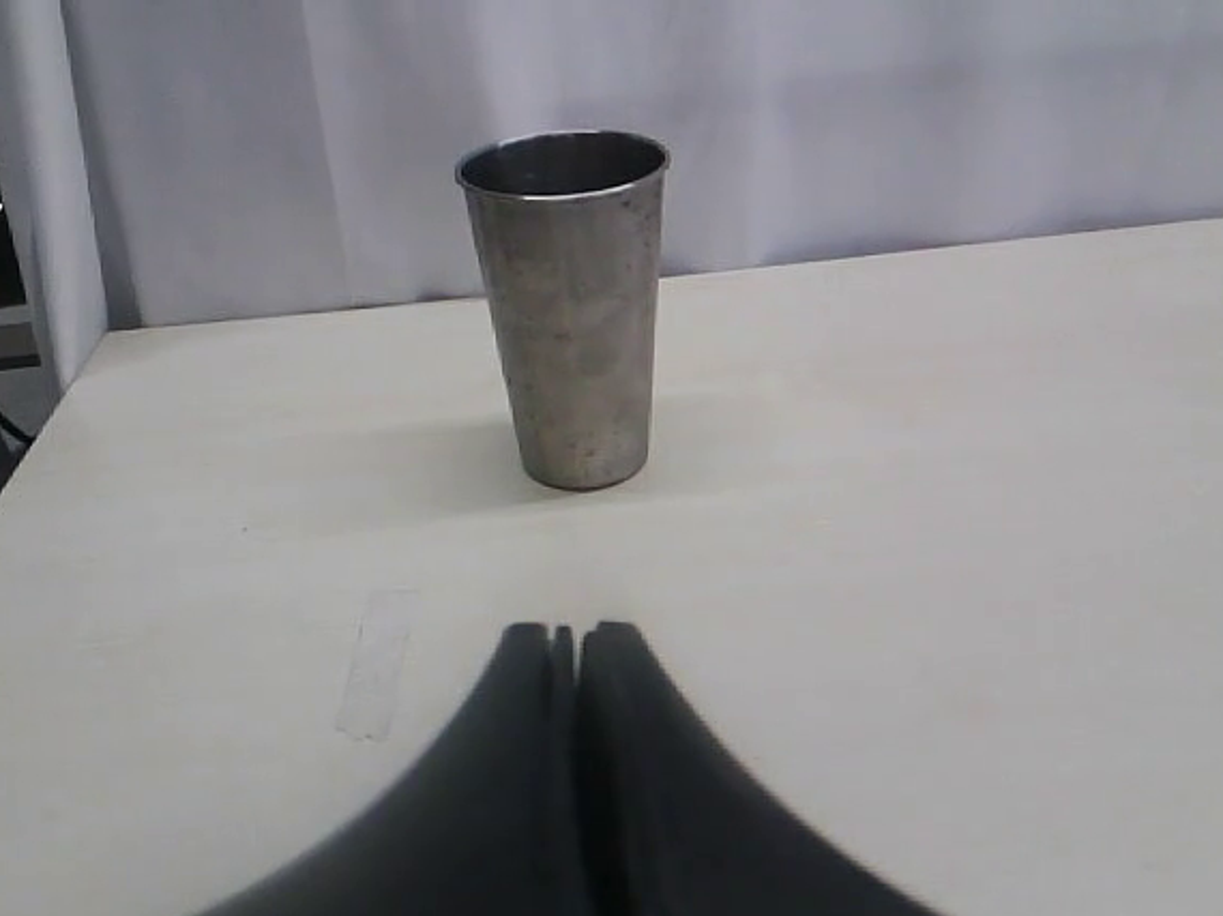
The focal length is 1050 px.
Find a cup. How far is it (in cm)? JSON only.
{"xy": [563, 204], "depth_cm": 40.0}
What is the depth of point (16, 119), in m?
0.583
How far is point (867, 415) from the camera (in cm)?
53.6
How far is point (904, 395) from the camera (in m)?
0.549
